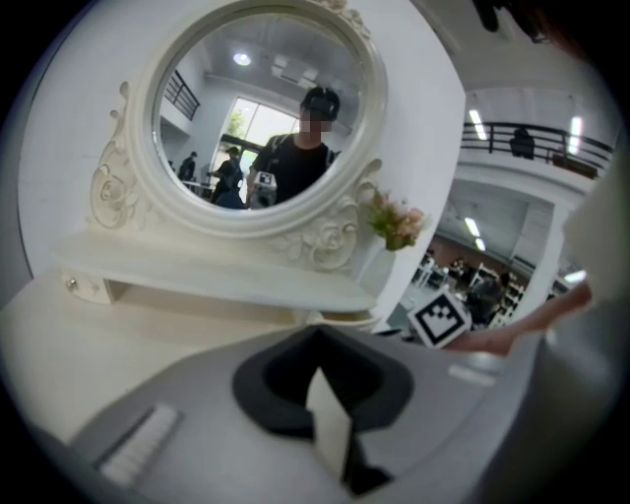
real distance the point at (408, 150) to the point at (432, 252) (centimeters): 575.1
real distance the point at (299, 262) to the point at (361, 184) (centimeters): 23.7
real distance the point at (244, 294) to the point at (227, 315) (centimeters): 10.0
the point at (408, 150) depth from viewpoint (centimeters): 36.6
the point at (392, 123) range from camera (centimeters): 31.3
the point at (361, 184) z distance from camera (centimeters): 32.1
